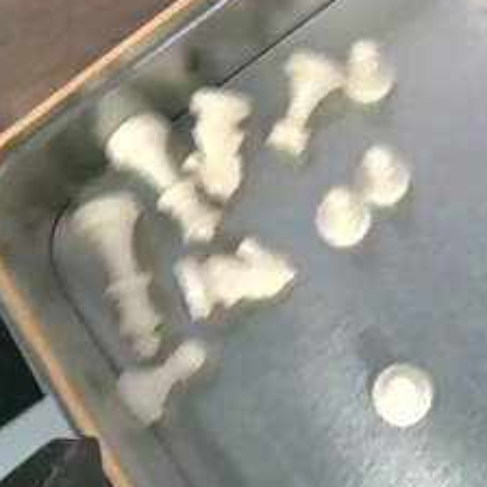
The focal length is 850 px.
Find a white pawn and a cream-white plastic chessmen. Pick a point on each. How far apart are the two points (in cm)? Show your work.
White pawn: at (316, 77), depth ≈ 24.6 cm
Cream-white plastic chessmen: at (135, 151), depth ≈ 24.7 cm
Gap across the image ≈ 5.6 cm
Depth gap = 24.7 - 24.6 = 0.1 cm
Total distance = √(gap across the image² + depth gap²) = √(5.6² + 0.1²) = 5.6 cm
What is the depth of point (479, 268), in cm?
23.8
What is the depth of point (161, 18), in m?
0.22
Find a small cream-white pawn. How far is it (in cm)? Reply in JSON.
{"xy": [368, 70], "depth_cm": 24.3}
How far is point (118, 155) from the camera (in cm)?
24.7
